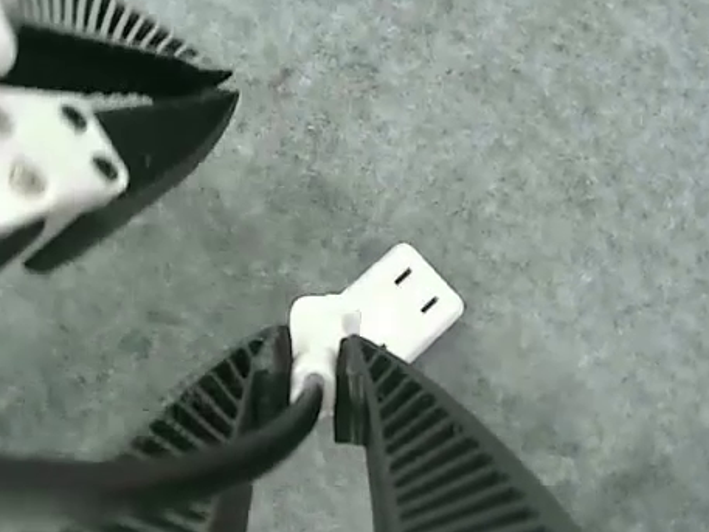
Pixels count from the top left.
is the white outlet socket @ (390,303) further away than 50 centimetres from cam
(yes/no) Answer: No
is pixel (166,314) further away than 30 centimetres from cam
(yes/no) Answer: No
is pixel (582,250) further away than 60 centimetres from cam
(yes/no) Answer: No
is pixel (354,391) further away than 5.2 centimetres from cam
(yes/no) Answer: Yes
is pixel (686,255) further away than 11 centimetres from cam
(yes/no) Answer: Yes
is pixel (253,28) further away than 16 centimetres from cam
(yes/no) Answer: Yes
